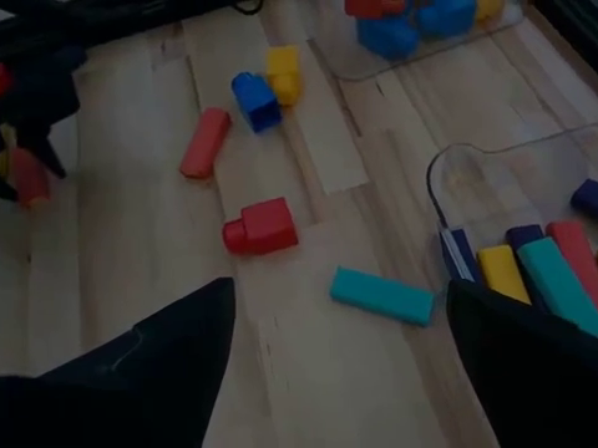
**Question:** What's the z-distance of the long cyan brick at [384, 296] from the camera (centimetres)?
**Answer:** 30 centimetres

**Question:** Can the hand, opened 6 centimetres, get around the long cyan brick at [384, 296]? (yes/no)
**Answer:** yes

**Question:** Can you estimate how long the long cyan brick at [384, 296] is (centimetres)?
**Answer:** 8 centimetres

